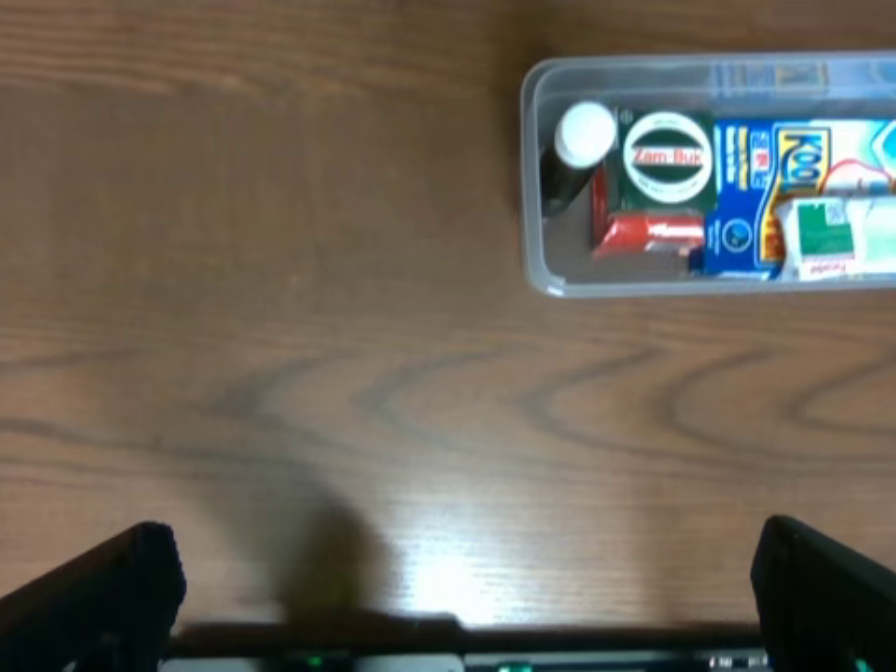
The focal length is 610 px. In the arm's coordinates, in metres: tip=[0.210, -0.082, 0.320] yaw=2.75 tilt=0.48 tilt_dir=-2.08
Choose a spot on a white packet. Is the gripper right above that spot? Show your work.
White packet: pixel (865, 234)
Where the gripper would land: (422, 394)
Error right in the image ≈ 0.282 m
Error up in the image ≈ 0.109 m
Image right, in the arm's axes = (cos(yaw), sin(yaw)) = (cos(2.75), sin(2.75)) = (-0.924, 0.382)
Image up, in the arm's axes = (-sin(yaw), cos(yaw)) = (-0.382, -0.924)
Move = error right * image right + error up * image up = 0.282 * (-0.924, 0.382) + 0.109 * (-0.382, -0.924) = (-0.302, 0.007) m
Goal = tip + move = (0.210, -0.082) + (-0.302, 0.007) = (-0.092, -0.075) m
Distance to move = sqrt((-0.302)^2 + 0.007^2) = 0.302 m
Lined up (within 0.02 m)? 0.302 >= 0.02, so no
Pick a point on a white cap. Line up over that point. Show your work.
White cap: pixel (587, 129)
Where the gripper would land: (422, 394)
Error right in the image ≈ 0.083 m
Error up in the image ≈ 0.148 m
Image right, in the arm's axes = (cos(yaw), sin(yaw)) = (cos(2.75), sin(2.75)) = (-0.924, 0.382)
Image up, in the arm's axes = (-sin(yaw), cos(yaw)) = (-0.382, -0.924)
Move = error right * image right + error up * image up = 0.083 * (-0.924, 0.382) + 0.148 * (-0.382, -0.924) = (-0.133, -0.105) m
Goal = tip + move = (0.210, -0.082) + (-0.133, -0.105) = (0.077, -0.187) m
Distance to move = sqrt((-0.133)^2 + (-0.105)^2) = 0.169 m
Lined up before moving (within 0.02 m)? 0.169 >= 0.02, so no
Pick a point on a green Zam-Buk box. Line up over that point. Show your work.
Green Zam-Buk box: pixel (661, 157)
Where the gripper would land: (422, 394)
Error right in the image ≈ 0.144 m
Error up in the image ≈ 0.150 m
Image right, in the arm's axes = (cos(yaw), sin(yaw)) = (cos(2.75), sin(2.75)) = (-0.924, 0.382)
Image up, in the arm's axes = (-sin(yaw), cos(yaw)) = (-0.382, -0.924)
Move = error right * image right + error up * image up = 0.144 * (-0.924, 0.382) + 0.150 * (-0.382, -0.924) = (-0.190, -0.084) m
Goal = tip + move = (0.210, -0.082) + (-0.190, -0.084) = (0.020, -0.166) m
Distance to move = sqrt((-0.190)^2 + (-0.084)^2) = 0.208 m
Lined up before moving (within 0.02 m)? 0.208 >= 0.02, so no
